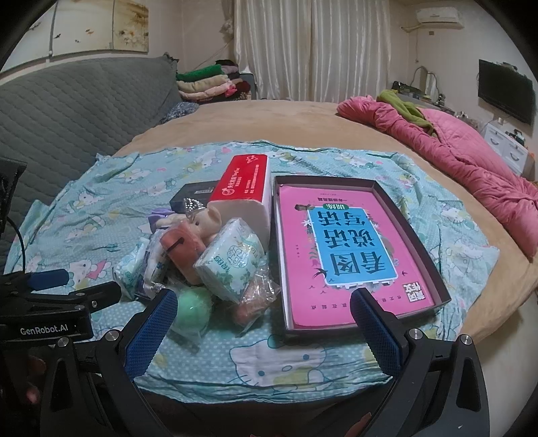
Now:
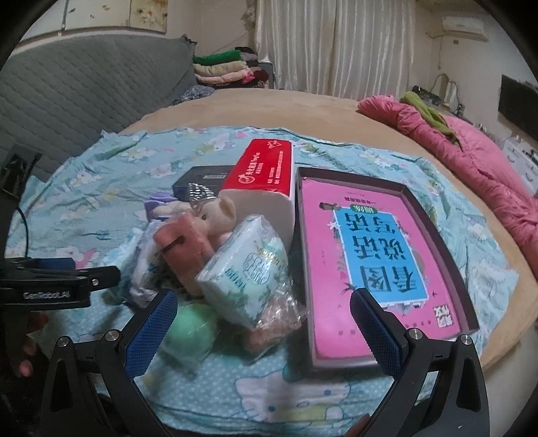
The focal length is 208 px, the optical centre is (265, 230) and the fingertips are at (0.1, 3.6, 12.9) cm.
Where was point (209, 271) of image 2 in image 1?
[203, 259]
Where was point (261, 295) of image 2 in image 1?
[242, 275]
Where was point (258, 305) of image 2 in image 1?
[240, 283]
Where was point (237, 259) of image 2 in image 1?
[222, 249]
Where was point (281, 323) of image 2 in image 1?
[260, 298]
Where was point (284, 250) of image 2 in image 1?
[260, 243]
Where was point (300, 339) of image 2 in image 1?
[280, 315]
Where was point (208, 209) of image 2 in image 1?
[200, 217]
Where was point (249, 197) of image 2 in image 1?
[230, 206]
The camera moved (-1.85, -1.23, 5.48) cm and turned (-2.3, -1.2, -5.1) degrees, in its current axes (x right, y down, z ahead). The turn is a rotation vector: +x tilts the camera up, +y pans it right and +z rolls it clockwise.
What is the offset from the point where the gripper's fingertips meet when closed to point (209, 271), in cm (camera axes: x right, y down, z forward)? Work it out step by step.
In image 1: (203, 259)
Lens distortion: small
Corrected for the turn = (203, 259) rotated by (2.3, 1.2, 5.1) degrees = (206, 245)
Shift in y = 245 - 271 = -26 px
Pixels from centre = 245 - 230 = 15 px
Depth = (focal length * move down - pixels from centre * move ahead) / shift = (208 * (-1.23) - 15 * 5.48) / (-26) = (-255.84 - 82.2) / (-26) = -338.04 / (-26) = 13.0 cm
Right of the camera: about -3.6 cm
Down from the camera: about 2.7 cm
Offset = (right, down, depth) - fingertips = (-3.6, 2.7, 13.0) - (0.1, 3.6, 12.9) = (-3.7, -0.9, 0.1) cm
Between the fingers? maybe
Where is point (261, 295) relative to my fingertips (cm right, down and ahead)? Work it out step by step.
In image 1: (242, 275)
Lens distortion: small
Corrected for the turn = (242, 275) rotated by (2.3, 1.2, 5.1) degrees = (243, 264)
Shift in y = 264 - 295 = -31 px
Pixels from centre = 264 - 230 = 34 px
Depth = (focal length * move down - pixels from centre * move ahead) / shift = (208 * (-1.23) - 34 * 5.48) / (-31) = (-255.84 - 186.32) / (-31) = -442.16 / (-31) = 14.3 cm
Right of the camera = (x - centre x) * depth / focal length = (261 - 265) * 14.3 / 208 = -0.3 cm
Down from the camera = (y - centre y) * depth / focal length = (295 - 230) * 14.3 / 208 = 4.5 cm
Offset = (right, down, depth) - fingertips = (-0.3, 4.5, 14.3) - (0.1, 3.6, 12.9) = (-0.4, 0.9, 1.4) cm
Between the fingers? maybe
